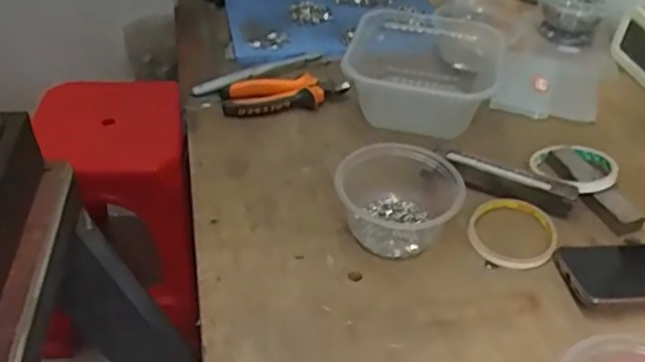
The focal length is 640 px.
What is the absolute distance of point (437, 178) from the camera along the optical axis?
0.642m

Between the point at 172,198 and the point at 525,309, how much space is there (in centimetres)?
69.0

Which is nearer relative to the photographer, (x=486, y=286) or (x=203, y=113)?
(x=486, y=286)

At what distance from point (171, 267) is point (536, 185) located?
0.743m

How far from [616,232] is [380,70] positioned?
1.097ft

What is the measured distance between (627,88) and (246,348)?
21.76 inches

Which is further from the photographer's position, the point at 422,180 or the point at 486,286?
the point at 422,180

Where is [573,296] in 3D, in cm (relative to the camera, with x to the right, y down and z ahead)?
(21.8, 10.0, 55.8)

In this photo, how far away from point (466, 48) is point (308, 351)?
18.28 inches

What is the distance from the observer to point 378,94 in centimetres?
69.1

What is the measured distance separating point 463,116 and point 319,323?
0.987 ft

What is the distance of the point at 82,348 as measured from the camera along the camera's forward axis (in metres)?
1.269

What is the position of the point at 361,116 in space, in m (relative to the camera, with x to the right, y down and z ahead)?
(0.044, -0.073, 0.725)

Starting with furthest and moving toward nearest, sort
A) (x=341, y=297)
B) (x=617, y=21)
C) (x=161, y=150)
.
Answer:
(x=161, y=150), (x=617, y=21), (x=341, y=297)

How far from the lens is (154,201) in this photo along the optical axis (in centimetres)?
109.9

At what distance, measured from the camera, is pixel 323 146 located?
0.716m

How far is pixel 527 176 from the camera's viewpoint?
25.08 inches

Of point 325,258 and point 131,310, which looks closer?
point 325,258

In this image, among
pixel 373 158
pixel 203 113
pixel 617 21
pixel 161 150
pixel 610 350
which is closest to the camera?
pixel 610 350

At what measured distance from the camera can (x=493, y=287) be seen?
567mm

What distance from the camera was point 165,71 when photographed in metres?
1.595

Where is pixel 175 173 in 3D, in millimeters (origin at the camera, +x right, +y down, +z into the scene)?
(-243, -12, 1059)

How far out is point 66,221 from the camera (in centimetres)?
75.1
